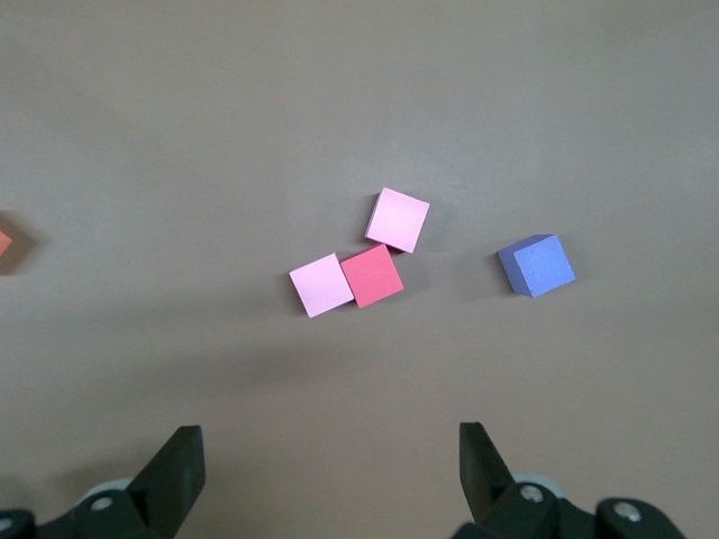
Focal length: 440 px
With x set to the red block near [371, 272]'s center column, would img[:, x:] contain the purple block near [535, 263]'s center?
Yes.
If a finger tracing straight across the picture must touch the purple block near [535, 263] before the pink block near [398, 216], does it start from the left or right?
Right.
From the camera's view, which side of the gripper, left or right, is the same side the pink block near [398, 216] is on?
Right.
